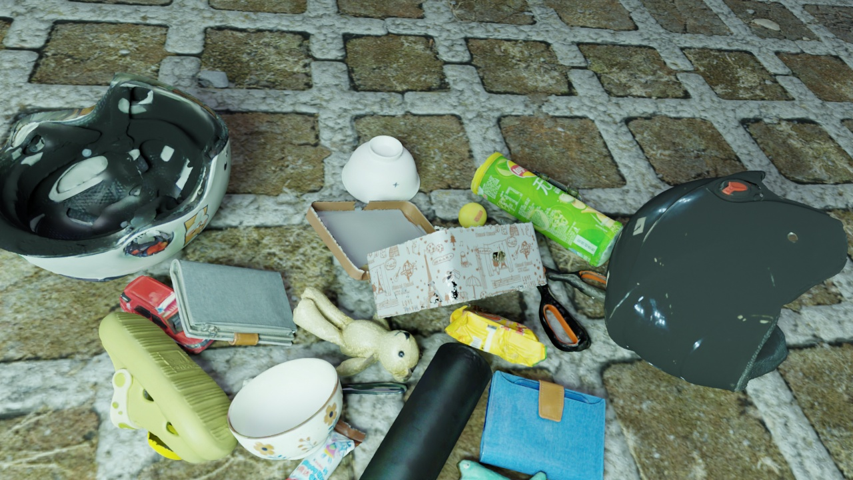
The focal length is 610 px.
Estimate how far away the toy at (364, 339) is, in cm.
69.7
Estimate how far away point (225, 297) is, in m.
0.671
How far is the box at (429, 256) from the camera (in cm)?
73.9
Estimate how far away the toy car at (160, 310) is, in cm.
68.9
